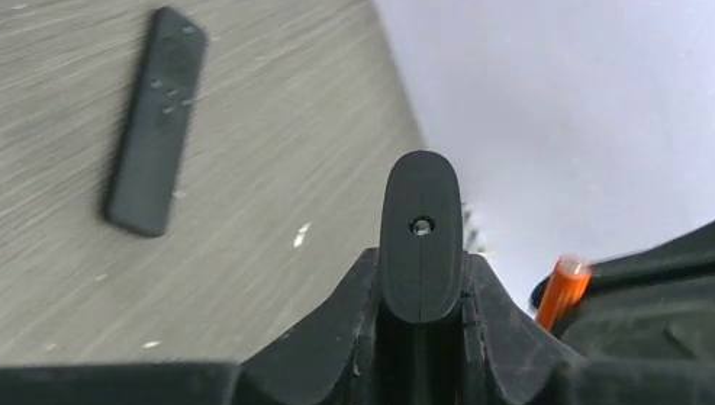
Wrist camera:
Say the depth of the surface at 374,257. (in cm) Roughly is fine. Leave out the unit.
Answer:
13
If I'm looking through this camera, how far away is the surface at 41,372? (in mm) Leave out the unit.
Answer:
37
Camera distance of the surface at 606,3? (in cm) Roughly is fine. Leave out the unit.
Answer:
63
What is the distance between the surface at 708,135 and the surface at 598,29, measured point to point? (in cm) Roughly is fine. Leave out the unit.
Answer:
17
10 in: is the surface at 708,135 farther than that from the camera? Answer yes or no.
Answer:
yes
